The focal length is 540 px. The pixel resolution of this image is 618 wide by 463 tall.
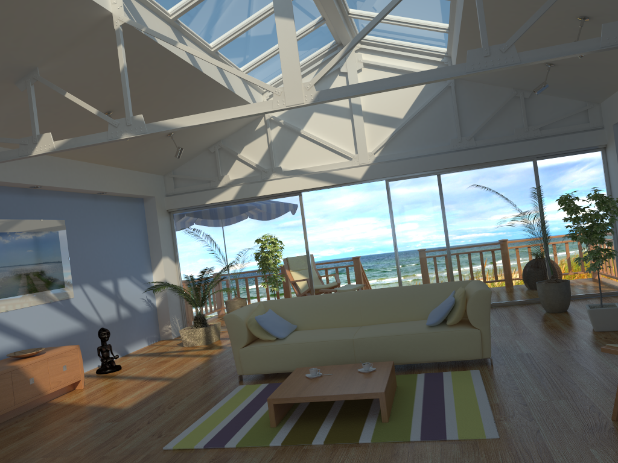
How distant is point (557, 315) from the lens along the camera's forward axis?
626cm

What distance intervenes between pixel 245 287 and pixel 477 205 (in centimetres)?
367

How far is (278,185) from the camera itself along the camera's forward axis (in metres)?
8.06

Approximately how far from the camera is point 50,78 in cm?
469

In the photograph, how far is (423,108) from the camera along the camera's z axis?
7.62m

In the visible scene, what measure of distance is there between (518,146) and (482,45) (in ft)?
13.1

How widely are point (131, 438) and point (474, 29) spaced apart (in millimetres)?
4967

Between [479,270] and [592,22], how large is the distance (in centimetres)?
366

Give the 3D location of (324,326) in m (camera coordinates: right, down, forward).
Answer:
(0.16, 0.96, 5.43)

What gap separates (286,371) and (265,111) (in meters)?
2.34

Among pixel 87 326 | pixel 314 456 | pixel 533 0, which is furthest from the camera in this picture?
pixel 87 326

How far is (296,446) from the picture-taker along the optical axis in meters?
3.28

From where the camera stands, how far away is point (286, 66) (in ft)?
13.0

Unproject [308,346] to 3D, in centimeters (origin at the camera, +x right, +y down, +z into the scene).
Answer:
(0, 104, 482)

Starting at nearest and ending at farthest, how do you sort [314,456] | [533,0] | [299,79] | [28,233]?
1. [314,456]
2. [299,79]
3. [533,0]
4. [28,233]

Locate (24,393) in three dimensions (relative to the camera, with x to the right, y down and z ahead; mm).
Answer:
(-2556, 1461, 4807)

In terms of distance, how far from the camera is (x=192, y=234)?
853cm

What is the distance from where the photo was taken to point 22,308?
5614 mm

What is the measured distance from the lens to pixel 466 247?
7.51 metres

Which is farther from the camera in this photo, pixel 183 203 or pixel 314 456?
pixel 183 203

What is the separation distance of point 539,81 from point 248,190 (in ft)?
14.0

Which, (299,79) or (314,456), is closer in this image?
(314,456)

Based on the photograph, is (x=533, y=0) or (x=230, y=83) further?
(x=230, y=83)
